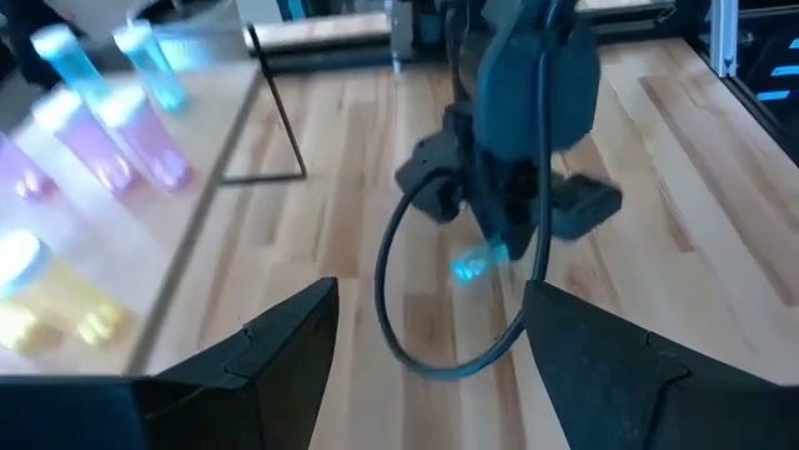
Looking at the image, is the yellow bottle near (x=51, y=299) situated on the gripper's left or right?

left

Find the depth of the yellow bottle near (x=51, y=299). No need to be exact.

18 cm

